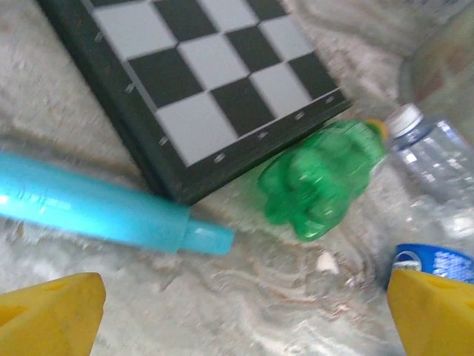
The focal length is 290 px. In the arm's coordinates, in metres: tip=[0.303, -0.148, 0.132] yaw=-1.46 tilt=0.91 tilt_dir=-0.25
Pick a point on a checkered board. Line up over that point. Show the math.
Checkered board: pixel (208, 85)
Spot straight below the gripper: (173, 291)
Error right in the picture: about 0.003 m
Error up in the picture: about 0.133 m
Picture right, in the arm's axes = (cos(yaw), sin(yaw)) = (cos(-1.46), sin(-1.46)) = (0.111, -0.994)
Picture up, in the arm's axes = (-sin(yaw), cos(yaw)) = (0.994, 0.111)
Move = error right * picture right + error up * picture up = 0.003 * (0.111, -0.994) + 0.133 * (0.994, 0.111) = (0.133, 0.012) m
New position = tip + move = (0.303, -0.148) + (0.133, 0.012) = (0.436, -0.136) m
Length of the move = sqrt(0.133^2 + 0.012^2) = 0.134 m
Lined up already (within 0.02 m)? 0.134 >= 0.02, so no
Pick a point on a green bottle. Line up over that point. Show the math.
Green bottle: pixel (312, 183)
Spot straight below the gripper: (173, 291)
Error right in the picture: about 0.066 m
Error up in the picture: about 0.062 m
Picture right, in the arm's axes = (cos(yaw), sin(yaw)) = (cos(-1.46), sin(-1.46)) = (0.111, -0.994)
Picture up, in the arm's axes = (-sin(yaw), cos(yaw)) = (0.994, 0.111)
Move = error right * picture right + error up * picture up = 0.066 * (0.111, -0.994) + 0.062 * (0.994, 0.111) = (0.069, -0.059) m
New position = tip + move = (0.303, -0.148) + (0.069, -0.059) = (0.372, -0.207) m
Length of the move = sqrt(0.069^2 + (-0.059)^2) = 0.091 m
Lined up already (within 0.02 m)? 0.091 >= 0.02, so no
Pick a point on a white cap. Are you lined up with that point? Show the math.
White cap: pixel (407, 116)
Spot straight below the gripper: (173, 291)
Error right in the picture: about 0.204 m
Error up in the picture: about 0.159 m
Picture right, in the arm's axes = (cos(yaw), sin(yaw)) = (cos(-1.46), sin(-1.46)) = (0.111, -0.994)
Picture up, in the arm's axes = (-sin(yaw), cos(yaw)) = (0.994, 0.111)
Move = error right * picture right + error up * picture up = 0.204 * (0.111, -0.994) + 0.159 * (0.994, 0.111) = (0.181, -0.185) m
New position = tip + move = (0.303, -0.148) + (0.181, -0.185) = (0.484, -0.333) m
Length of the move = sqrt(0.181^2 + (-0.185)^2) = 0.259 m
Lined up (within 0.02 m)? 0.259 >= 0.02, so no
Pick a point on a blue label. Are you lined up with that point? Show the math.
Blue label: pixel (435, 259)
Spot straight below the gripper: (173, 291)
Error right in the picture: about 0.185 m
Error up in the picture: about 0.023 m
Picture right, in the arm's axes = (cos(yaw), sin(yaw)) = (cos(-1.46), sin(-1.46)) = (0.111, -0.994)
Picture up, in the arm's axes = (-sin(yaw), cos(yaw)) = (0.994, 0.111)
Move = error right * picture right + error up * picture up = 0.185 * (0.111, -0.994) + 0.023 * (0.994, 0.111) = (0.043, -0.181) m
New position = tip + move = (0.303, -0.148) + (0.043, -0.181) = (0.346, -0.329) m
Length of the move = sqrt(0.043^2 + (-0.181)^2) = 0.186 m
Lined up (within 0.02 m)? 0.186 >= 0.02, so no
